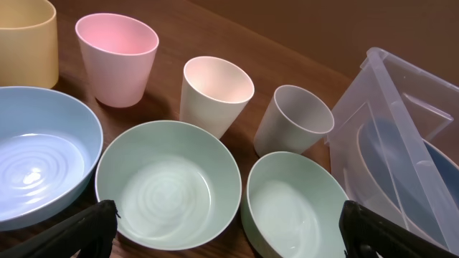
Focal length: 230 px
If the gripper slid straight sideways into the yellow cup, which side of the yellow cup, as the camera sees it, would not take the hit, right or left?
Left
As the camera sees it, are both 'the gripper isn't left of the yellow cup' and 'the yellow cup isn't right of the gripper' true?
Yes
